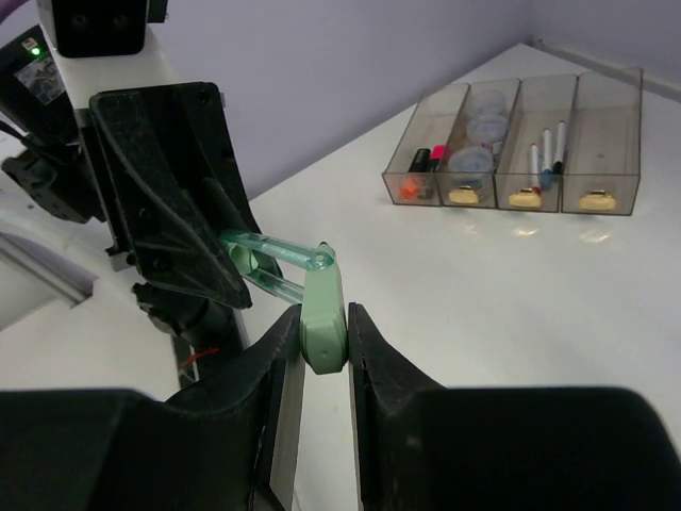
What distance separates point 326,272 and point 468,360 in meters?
0.353

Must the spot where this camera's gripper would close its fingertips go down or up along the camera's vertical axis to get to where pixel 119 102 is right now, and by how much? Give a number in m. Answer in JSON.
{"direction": "up", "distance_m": 0.095}

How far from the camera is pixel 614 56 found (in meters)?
0.687

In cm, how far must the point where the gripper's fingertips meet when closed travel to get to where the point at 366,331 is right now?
3.7

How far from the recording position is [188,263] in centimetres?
22.5

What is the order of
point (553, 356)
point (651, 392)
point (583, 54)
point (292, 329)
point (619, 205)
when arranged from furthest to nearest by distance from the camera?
point (583, 54) > point (619, 205) > point (553, 356) > point (651, 392) > point (292, 329)

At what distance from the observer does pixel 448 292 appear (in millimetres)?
525

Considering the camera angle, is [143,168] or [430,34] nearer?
[143,168]

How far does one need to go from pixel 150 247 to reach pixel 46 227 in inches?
13.42

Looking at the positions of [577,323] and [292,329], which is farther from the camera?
[577,323]

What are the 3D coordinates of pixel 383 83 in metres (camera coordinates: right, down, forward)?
(0.076, -0.327, 0.781)

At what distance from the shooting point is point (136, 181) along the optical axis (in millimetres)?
204

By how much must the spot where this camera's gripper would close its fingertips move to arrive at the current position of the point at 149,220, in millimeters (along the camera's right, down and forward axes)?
(-101, -40, 80)

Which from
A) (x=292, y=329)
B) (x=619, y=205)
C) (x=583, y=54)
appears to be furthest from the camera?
(x=583, y=54)

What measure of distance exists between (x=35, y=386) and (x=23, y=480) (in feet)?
2.718

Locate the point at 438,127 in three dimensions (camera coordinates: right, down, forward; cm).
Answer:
(16.7, -22.9, 72.9)

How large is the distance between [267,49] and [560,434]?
0.743 m

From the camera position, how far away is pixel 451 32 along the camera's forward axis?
76.6cm

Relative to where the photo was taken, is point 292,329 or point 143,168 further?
point 143,168

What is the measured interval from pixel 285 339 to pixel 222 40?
665 millimetres

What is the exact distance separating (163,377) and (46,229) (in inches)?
10.13

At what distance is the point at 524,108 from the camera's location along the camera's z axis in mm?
651

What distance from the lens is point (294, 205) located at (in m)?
0.743

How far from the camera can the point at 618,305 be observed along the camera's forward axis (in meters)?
0.441

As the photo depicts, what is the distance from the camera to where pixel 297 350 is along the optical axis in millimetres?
98

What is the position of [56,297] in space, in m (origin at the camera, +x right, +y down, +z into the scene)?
(-0.511, 0.069, 0.743)

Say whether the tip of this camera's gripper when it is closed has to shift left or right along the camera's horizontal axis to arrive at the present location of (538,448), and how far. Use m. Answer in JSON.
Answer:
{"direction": "right", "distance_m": 0.020}
